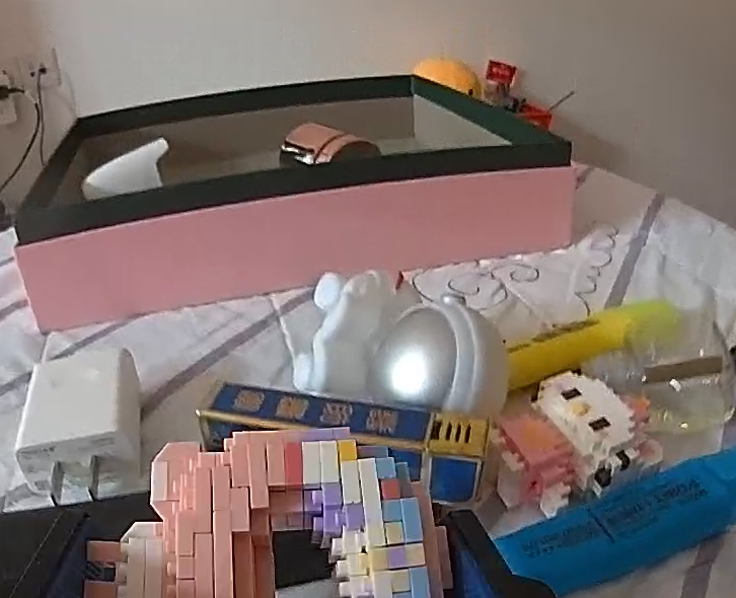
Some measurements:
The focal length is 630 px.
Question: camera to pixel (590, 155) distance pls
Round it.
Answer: About 165 centimetres from the camera.

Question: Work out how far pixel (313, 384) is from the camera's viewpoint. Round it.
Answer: 20 centimetres or so.

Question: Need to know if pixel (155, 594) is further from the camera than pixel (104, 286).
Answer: no

